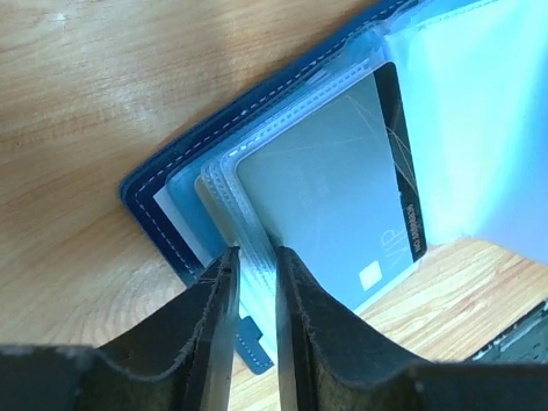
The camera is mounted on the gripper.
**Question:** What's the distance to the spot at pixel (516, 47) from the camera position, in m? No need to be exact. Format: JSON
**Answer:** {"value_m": 0.14}

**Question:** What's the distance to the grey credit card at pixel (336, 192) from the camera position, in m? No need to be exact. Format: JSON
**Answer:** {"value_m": 0.15}

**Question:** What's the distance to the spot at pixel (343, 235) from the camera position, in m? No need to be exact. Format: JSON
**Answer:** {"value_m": 0.16}

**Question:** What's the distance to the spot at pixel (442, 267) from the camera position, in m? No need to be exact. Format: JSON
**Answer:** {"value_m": 0.25}

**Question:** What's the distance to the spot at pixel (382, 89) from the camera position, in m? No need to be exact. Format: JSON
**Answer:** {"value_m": 0.14}

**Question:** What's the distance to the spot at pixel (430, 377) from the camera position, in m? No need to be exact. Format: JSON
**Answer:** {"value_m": 0.03}

